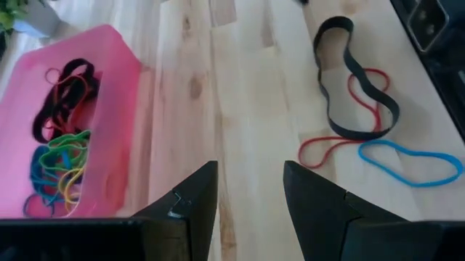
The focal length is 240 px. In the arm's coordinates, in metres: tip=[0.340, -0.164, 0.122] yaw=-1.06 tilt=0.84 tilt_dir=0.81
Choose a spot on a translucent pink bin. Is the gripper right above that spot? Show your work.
Translucent pink bin: pixel (97, 46)
Spot straight below the gripper: (289, 209)
Gap right in the image: about -0.256 m
Gap up in the image: about 0.242 m
Image right, in the arm's axes = (cos(yaw), sin(yaw)) = (cos(-1.06), sin(-1.06)) = (0.489, -0.872)
Image up, in the arm's axes = (-sin(yaw), cos(yaw)) = (0.872, 0.489)
Move = gap right * image right + gap up * image up = -0.256 * (0.489, -0.872) + 0.242 * (0.872, 0.489) = (0.086, 0.342) m
Goal = tip + move = (0.340, -0.164) + (0.086, 0.342) = (0.426, 0.178) m
Distance to move = sqrt(0.086^2 + 0.342^2) = 0.353 m
Lined up (within 0.02 m)? 0.353 >= 0.02, so no
